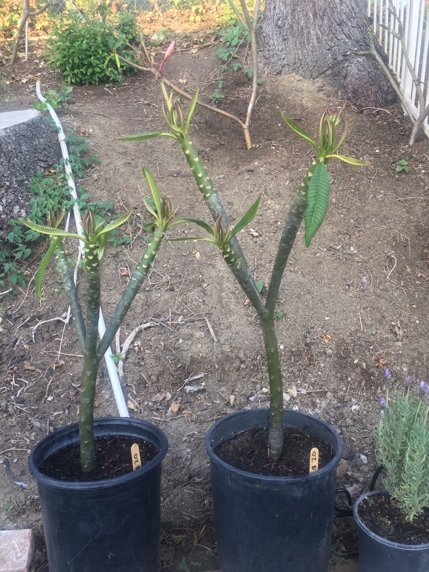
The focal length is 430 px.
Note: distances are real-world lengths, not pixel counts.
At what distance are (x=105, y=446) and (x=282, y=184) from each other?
93.4 inches

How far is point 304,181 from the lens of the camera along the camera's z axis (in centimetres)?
138

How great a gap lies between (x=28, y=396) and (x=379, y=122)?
3554mm

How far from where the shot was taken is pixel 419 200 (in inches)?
128

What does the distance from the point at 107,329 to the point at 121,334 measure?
1.17 m

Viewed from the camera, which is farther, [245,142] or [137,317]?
[245,142]

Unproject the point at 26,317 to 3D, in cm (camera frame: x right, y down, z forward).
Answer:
(-123, 20, 283)

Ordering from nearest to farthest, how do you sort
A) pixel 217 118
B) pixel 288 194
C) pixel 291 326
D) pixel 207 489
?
pixel 207 489, pixel 291 326, pixel 288 194, pixel 217 118

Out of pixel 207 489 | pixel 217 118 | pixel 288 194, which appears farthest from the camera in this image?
pixel 217 118

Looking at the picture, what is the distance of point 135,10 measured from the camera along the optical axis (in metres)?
5.51

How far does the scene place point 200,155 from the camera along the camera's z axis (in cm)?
373

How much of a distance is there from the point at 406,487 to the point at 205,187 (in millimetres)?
1337

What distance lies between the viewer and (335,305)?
282cm

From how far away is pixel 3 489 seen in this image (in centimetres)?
222

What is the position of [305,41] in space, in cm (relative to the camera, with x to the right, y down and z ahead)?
(87, -235, 414)

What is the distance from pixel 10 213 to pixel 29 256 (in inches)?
12.6

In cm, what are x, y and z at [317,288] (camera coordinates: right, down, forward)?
(69, 2, 291)

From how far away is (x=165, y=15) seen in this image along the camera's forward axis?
5566 mm

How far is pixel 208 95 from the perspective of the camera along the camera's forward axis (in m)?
4.14

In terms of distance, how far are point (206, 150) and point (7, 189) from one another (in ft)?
5.39

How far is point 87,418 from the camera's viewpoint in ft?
5.56

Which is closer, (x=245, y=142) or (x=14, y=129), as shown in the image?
(x=14, y=129)

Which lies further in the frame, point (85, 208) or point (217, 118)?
point (217, 118)
